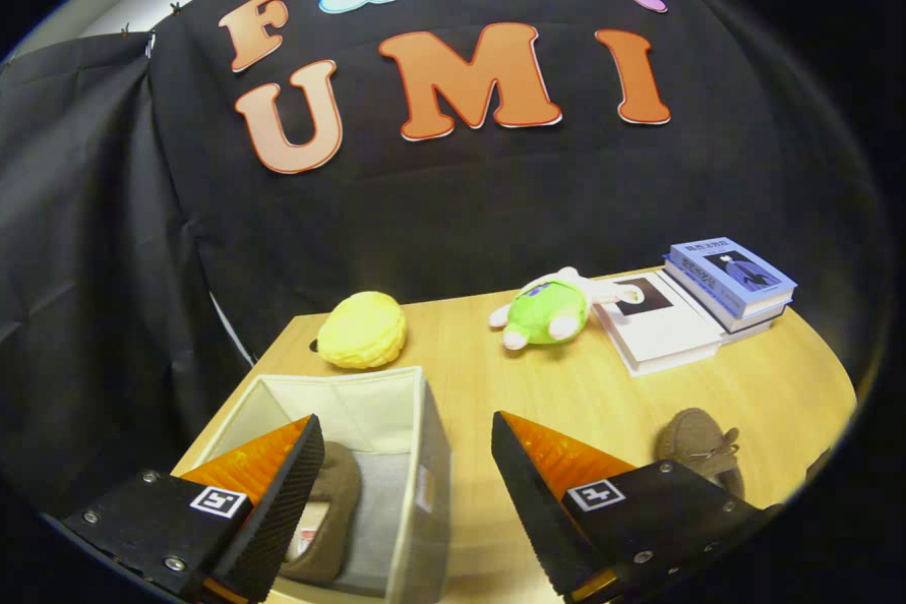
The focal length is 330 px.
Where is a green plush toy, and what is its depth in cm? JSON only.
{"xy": [550, 312], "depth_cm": 44.5}
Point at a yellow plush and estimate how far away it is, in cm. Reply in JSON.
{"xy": [361, 330], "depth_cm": 53.5}
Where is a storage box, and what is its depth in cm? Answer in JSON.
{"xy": [397, 473], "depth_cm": 33.3}
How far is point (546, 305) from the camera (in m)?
0.452
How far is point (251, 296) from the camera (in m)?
1.003
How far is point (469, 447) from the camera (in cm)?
35.5
